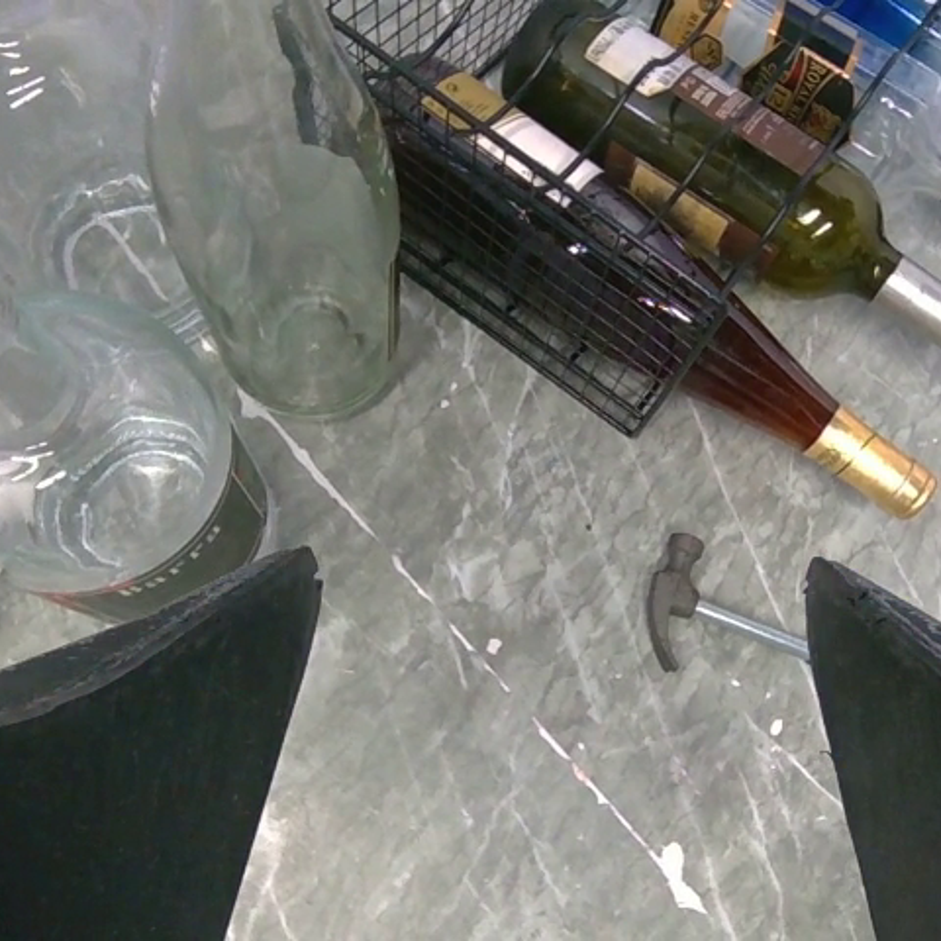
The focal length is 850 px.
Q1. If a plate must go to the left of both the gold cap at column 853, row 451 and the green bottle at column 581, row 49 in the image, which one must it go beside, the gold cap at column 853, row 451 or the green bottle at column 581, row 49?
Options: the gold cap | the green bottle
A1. the green bottle

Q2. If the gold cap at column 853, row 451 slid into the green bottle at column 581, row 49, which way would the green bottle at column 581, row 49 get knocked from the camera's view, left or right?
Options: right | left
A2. left

